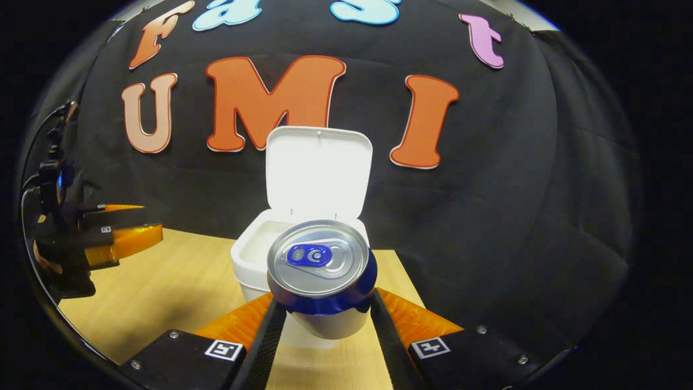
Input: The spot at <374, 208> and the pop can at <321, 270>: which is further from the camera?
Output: the spot at <374, 208>
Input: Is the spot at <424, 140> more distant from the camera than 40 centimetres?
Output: yep
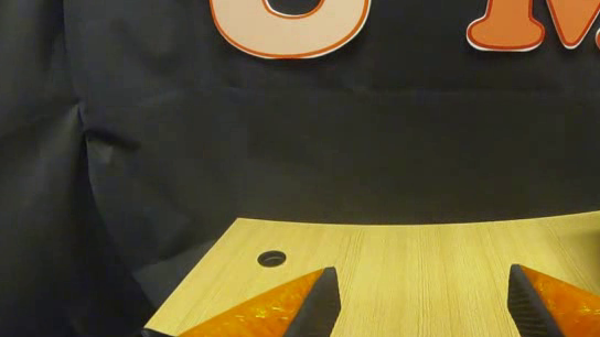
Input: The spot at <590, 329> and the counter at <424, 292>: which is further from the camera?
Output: the counter at <424, 292>
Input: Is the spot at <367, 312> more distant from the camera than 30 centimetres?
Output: yep
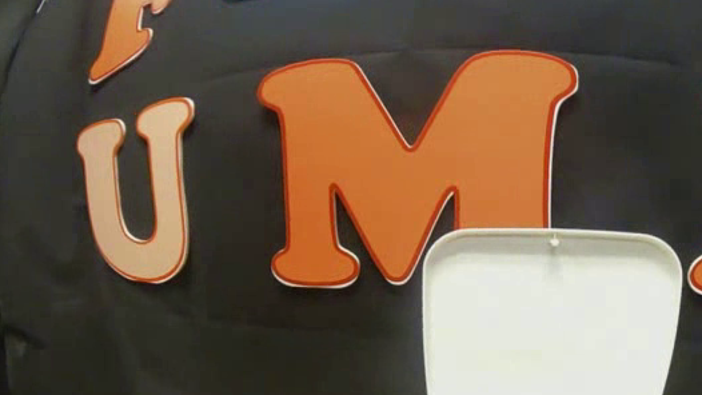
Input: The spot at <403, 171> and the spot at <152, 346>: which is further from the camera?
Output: the spot at <152, 346>
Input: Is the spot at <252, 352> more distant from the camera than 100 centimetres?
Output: nope
